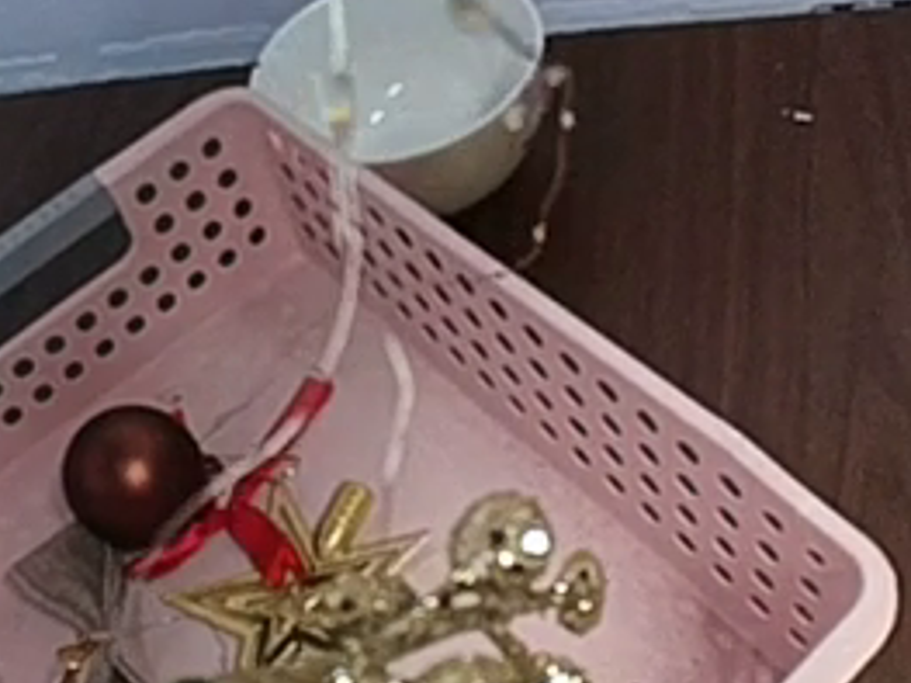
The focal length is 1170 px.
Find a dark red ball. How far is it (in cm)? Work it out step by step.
Pixel: (136, 462)
Edges: (80, 520), (178, 422)
Span in the image = √((178 − 80)² + (520 − 422)²) = 139 px
Actual span ≈ 4.6 cm
Distance = focal length × actual span / span in the image = 1170 × 4.6 / 139 = 38.7 cm
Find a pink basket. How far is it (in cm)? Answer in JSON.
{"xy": [174, 282], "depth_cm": 44.1}
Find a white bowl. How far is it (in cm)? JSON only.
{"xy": [445, 74], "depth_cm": 48.7}
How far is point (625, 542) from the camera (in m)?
0.34
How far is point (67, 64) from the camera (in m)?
0.69
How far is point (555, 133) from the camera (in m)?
0.48
